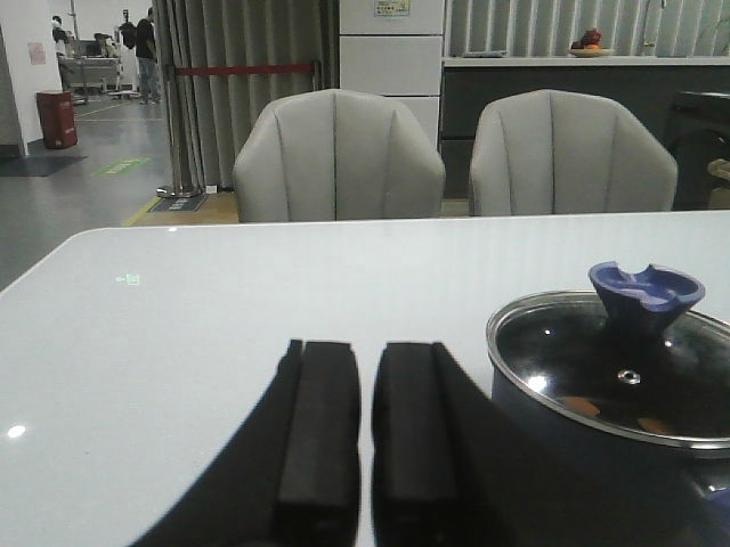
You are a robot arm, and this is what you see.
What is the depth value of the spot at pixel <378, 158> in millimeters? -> approx. 1360 mm
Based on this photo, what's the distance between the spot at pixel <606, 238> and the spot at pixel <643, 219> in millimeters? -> approx. 137 mm
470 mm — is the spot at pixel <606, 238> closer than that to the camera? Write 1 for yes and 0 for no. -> 0
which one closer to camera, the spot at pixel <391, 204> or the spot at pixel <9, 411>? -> the spot at pixel <9, 411>
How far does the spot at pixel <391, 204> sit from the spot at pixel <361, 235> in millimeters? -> approx. 536 mm
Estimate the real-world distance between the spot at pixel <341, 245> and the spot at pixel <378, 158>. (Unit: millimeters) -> approx. 614 mm
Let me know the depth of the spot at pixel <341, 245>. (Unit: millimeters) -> approx. 788 mm
